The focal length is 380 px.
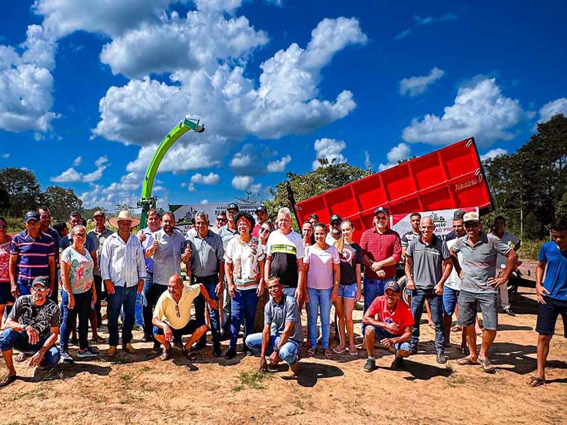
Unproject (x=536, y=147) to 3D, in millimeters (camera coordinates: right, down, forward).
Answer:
(22896, -5923, 35044)

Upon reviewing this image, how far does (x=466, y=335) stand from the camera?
17.1 feet

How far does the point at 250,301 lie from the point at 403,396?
2138 millimetres

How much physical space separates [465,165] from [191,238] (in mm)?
5706

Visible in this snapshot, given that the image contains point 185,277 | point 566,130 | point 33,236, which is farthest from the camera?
point 566,130

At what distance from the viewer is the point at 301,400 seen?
4.01 metres

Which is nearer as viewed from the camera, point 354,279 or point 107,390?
point 107,390

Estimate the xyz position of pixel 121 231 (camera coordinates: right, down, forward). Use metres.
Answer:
(-2.16, 0.25, 4.98)

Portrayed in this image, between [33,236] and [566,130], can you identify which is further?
[566,130]

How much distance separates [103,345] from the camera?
550 centimetres

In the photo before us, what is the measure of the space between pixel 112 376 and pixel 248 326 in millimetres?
1770

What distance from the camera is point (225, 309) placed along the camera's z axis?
606 cm

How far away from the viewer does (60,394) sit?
4007mm

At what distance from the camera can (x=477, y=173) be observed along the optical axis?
776cm

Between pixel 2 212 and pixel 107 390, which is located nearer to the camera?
pixel 107 390

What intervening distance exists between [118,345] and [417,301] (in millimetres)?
4355

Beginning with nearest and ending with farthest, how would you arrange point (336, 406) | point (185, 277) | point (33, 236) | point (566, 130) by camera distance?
point (336, 406)
point (33, 236)
point (185, 277)
point (566, 130)

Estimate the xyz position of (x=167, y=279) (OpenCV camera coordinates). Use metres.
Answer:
(-1.63, 0.94, 5.23)

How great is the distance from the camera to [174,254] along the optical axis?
17.2ft

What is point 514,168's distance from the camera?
1186 inches

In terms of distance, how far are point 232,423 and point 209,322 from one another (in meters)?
1.91

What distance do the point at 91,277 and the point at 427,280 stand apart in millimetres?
4430

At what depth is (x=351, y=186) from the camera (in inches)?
332
